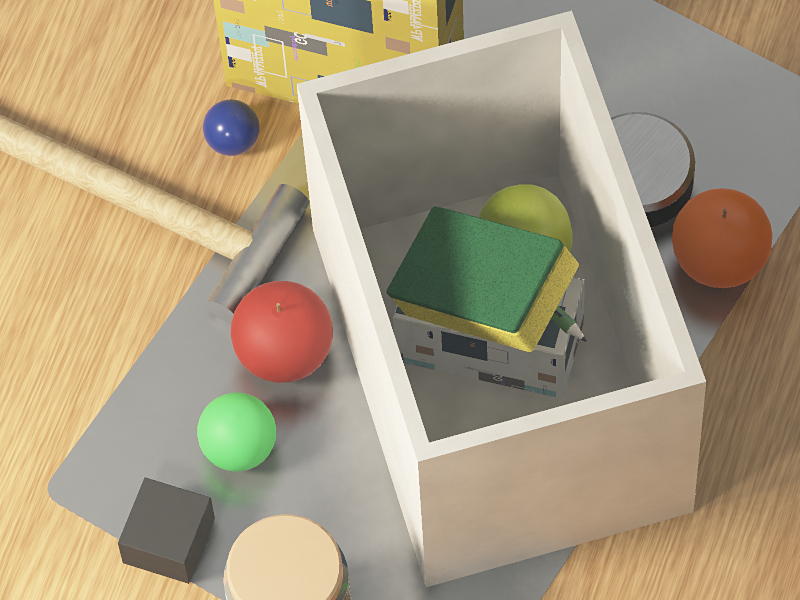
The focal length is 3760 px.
How far from the camera would you say the sponge at (483, 278) is (metres)? Round it. Answer in a sentence.
The range from the camera to the sponge at (483, 278) is 2.6 m.

What's the range from the camera to the ball at (236, 431) (metres)? Round it. Answer in a sentence.
The camera's distance to the ball at (236, 431) comes out to 2.7 m.

So how far away from us is the hammer at (171, 211) in this picture (metres)? Round it. Answer in a sentence.
The camera is separated from the hammer at (171, 211) by 2.8 m.

Are the camera and the block at (166, 530) more than 1 m apart? Return a boolean.
true

Estimate the distance from the camera to the point at (171, 565). Give it in metres. Round it. Answer in a sentence.
The camera is separated from the point at (171, 565) by 2.7 m.

depth from camera for the point at (493, 243)
Give it in metres. Round it. Answer in a sentence.
The distance between the lens and the point at (493, 243) is 2.6 m.

